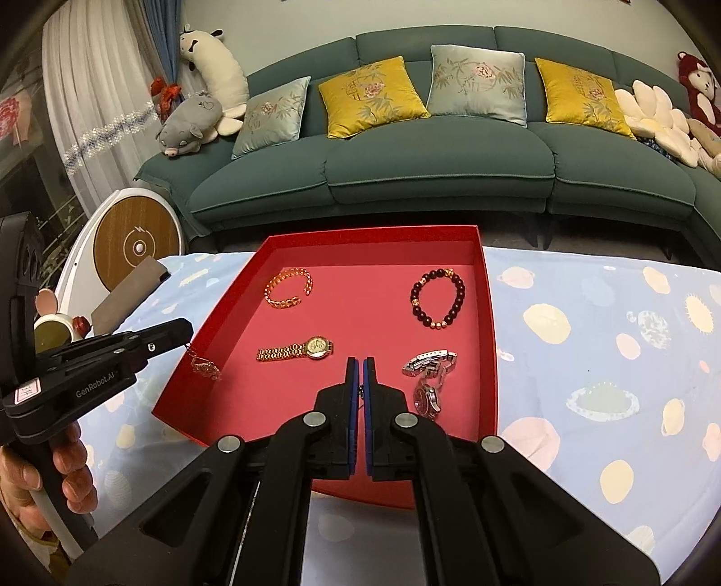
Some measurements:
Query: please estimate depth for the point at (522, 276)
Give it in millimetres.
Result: About 249 mm
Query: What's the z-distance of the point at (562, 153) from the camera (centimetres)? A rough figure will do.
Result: About 57 cm
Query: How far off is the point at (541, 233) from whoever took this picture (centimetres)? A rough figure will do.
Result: About 82 cm
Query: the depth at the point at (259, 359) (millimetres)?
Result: About 242 mm
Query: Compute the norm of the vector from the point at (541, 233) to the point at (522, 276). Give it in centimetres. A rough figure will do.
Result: About 77 cm
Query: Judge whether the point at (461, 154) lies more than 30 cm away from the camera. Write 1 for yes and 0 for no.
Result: 1
